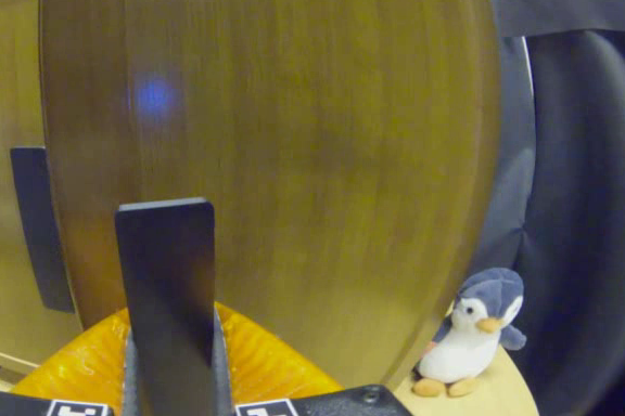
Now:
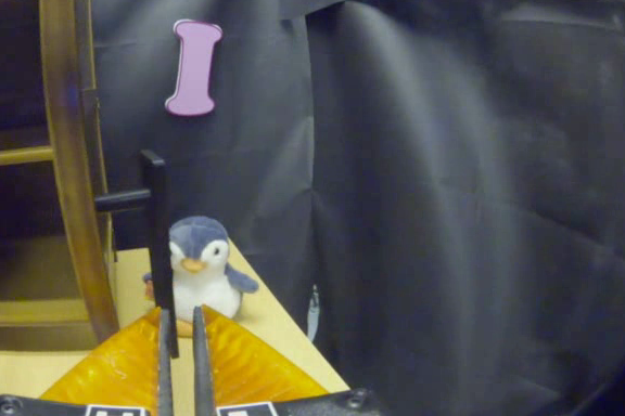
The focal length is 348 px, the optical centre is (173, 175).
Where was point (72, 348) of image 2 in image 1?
hidden
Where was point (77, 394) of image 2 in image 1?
on the gripper
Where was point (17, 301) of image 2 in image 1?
hidden
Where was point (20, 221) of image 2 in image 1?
hidden
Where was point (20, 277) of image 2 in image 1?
hidden
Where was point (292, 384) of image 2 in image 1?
on the gripper
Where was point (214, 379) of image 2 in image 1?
on the gripper
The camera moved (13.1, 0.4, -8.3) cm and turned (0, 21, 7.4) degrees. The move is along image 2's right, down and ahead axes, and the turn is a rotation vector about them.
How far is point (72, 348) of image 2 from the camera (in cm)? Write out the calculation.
In image 1: hidden, so can't triangulate
Depth by eye ≈ 56.6 cm
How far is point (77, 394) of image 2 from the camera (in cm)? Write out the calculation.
In image 1: it moves with the camera, so can't triangulate
Depth by eye ≈ 7.6 cm
